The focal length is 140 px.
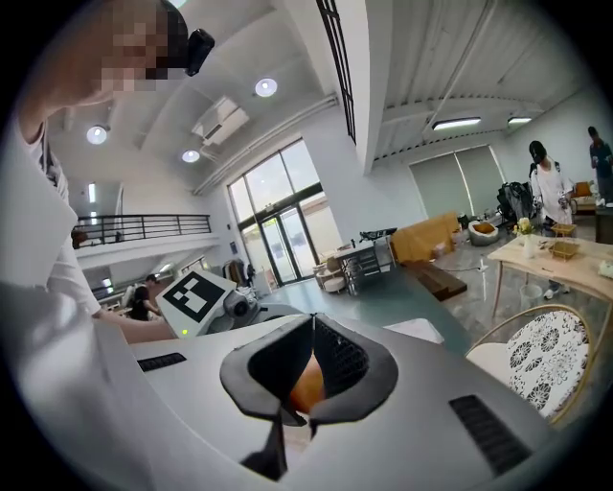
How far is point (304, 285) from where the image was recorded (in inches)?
159.90

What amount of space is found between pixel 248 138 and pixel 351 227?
4134 millimetres

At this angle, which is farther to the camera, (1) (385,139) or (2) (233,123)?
(2) (233,123)

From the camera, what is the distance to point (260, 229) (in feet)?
15.298

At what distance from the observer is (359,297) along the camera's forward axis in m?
2.233

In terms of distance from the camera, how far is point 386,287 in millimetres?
2243

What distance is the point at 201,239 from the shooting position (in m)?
4.366

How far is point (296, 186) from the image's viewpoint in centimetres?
420.2

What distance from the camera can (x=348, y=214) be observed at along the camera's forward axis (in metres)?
3.660

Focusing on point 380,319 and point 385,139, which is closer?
point 380,319

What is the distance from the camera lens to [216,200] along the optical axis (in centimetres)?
473.5

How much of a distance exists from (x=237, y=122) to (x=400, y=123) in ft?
13.573

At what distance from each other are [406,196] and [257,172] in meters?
4.631

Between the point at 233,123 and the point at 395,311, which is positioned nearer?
the point at 395,311

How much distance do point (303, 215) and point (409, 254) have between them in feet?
10.140

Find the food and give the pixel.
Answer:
(309, 389)

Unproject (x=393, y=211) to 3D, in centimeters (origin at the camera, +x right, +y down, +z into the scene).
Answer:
(202.4, -82.6, 331.0)

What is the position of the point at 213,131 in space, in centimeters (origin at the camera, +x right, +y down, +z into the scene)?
(-248.1, -281.8, 265.6)
